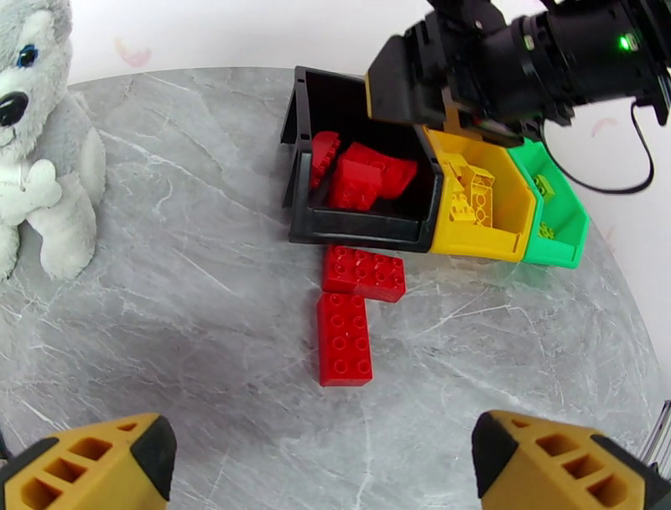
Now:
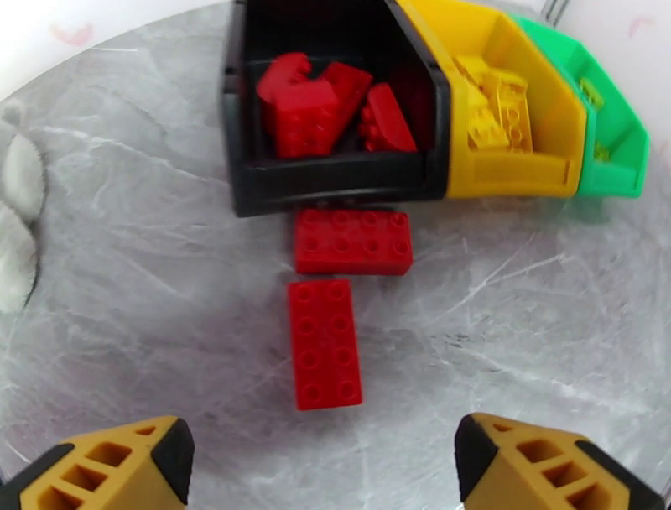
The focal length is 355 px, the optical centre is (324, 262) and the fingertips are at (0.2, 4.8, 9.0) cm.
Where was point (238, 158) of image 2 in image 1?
[304, 199]
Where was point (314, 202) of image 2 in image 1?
[343, 241]
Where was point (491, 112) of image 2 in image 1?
[465, 196]
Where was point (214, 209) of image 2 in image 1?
[262, 235]
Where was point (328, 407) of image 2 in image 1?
[350, 378]
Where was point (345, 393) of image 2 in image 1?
[363, 369]
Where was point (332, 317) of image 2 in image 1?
[355, 318]
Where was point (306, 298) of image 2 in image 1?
[337, 302]
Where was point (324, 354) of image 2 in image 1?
[349, 341]
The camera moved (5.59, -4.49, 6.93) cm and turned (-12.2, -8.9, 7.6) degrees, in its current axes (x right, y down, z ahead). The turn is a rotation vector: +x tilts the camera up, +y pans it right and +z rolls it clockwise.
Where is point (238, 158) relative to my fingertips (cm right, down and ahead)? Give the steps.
Same point in image 1: (304, 199)
Lens distortion: small
Corrected for the turn = (304, 199) rotated by (12.2, 8.9, -7.6) degrees = (346, 116)
Shift in x = 346 - 238 = 108 px
Pixels from centre = 346 - 324 = 22 px
Depth = (focal length × move right - pixels from centre × move ahead) / shift = (355 × 5.59 - 22 × 6.93) / 108 = (1984.45 - 152.46) / 108 = 1831.99 / 108 = 17.0 cm
Right of the camera ≈ -4.3 cm
Down from the camera ≈ -5.3 cm
Offset = (right, down, depth) - fingertips = (-4.3, -5.3, 17.0) - (0.2, 4.8, 9.0) = (-4.5, -10.1, 8.0) cm
Between the fingers? no
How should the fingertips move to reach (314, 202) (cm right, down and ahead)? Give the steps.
Same point in image 1: (343, 241)
Lens distortion: small
Corrected for the turn = (343, 241) rotated by (12.2, 8.9, -7.6) degrees = (393, 155)
Shift in x = 393 - 314 = 79 px
Pixels from centre = 393 - 324 = 69 px
Depth = (focal length × move right - pixels from centre × move ahead) / shift = (355 × 5.59 - 69 × 6.93) / 79 = (1984.45 - 478.17) / 79 = 1506.28 / 79 = 19.1 cm
Right of the camera = (x - centre x) × depth / focal length = (314 - 324) × 19.1 / 355 = -0.5 cm
Down from the camera = (y - centre y) × depth / focal length = (202 - 262) × 19.1 / 355 = -3.2 cm
Offset = (right, down, depth) - fingertips = (-0.5, -3.2, 19.1) - (0.2, 4.8, 9.0) = (-0.7, -8.0, 10.1) cm
Between the fingers? no
